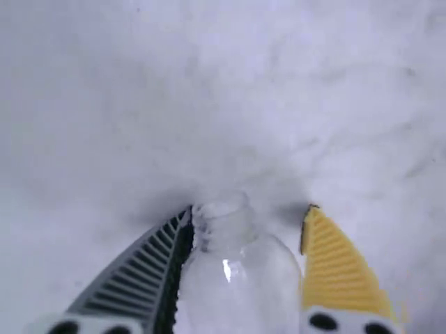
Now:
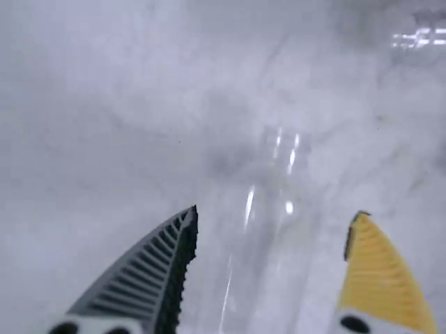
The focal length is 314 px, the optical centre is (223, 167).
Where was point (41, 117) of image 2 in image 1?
out of view
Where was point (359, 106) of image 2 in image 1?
[382, 44]
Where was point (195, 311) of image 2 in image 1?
[100, 246]
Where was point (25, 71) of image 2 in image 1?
out of view
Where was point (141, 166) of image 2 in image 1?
[68, 29]
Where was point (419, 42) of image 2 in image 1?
out of view
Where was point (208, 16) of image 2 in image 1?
out of view
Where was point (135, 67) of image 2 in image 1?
out of view
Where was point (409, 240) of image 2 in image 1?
[378, 227]
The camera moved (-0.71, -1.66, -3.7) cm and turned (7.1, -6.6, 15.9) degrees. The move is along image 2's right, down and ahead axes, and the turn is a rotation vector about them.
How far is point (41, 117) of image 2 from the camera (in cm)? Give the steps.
Same point in image 1: out of view, so can't triangulate
Depth ≈ 13.9 cm
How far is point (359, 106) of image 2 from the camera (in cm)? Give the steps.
Same point in image 1: (382, 44)
Lens distortion: small
Without the rotation = (382, 44) rotated by (-7.1, 6.6, -15.9) degrees = (385, 37)
Disparity in y = 37 - 106 = -69 px
Pixels from centre = 37 - 167 = -130 px
Depth = (focal length · move down - pixels from centre · move ahead) / disparity = (314 · (-1.66) - (-130) · (-3.7)) / (-69) = (-521.24 - 481) / (-69) = -1002.24 / (-69) = 14.5 cm
